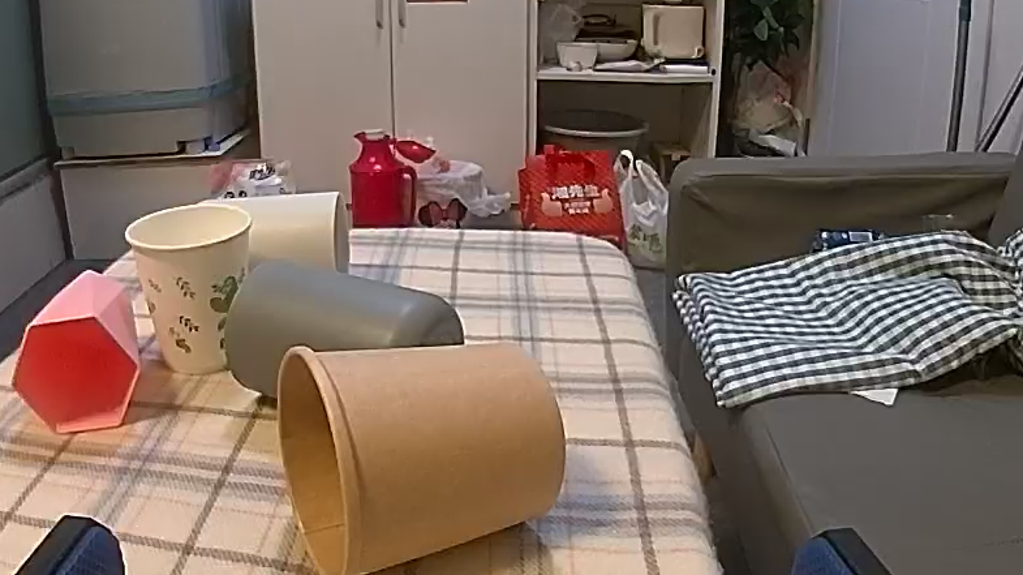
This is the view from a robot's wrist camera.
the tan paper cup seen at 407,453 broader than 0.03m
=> Yes.
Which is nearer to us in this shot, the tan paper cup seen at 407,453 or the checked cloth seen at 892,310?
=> That's the tan paper cup.
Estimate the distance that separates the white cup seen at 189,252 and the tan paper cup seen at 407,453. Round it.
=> Around 0.20m.
